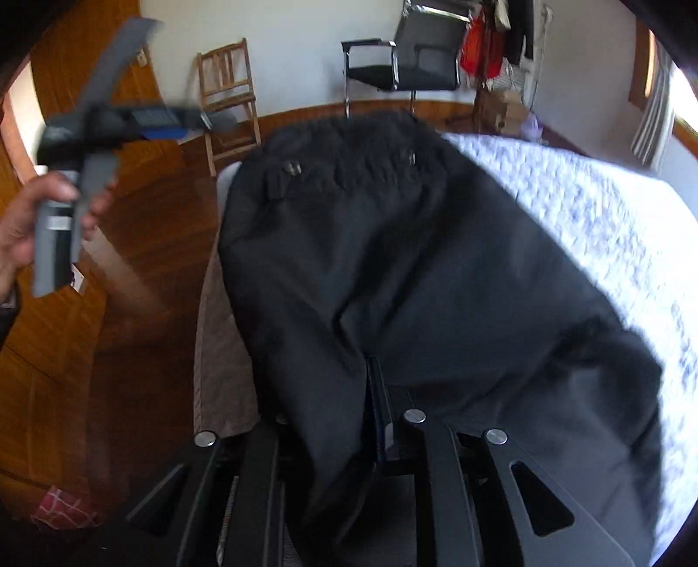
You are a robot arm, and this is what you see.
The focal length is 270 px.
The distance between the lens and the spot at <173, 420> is 0.587 metres.
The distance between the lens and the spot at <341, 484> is 0.073 metres.
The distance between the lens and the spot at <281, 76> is 1.214 metres.
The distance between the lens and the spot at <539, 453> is 0.090 metres.
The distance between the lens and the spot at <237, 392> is 0.157 metres.
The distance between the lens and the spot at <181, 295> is 0.813 metres.
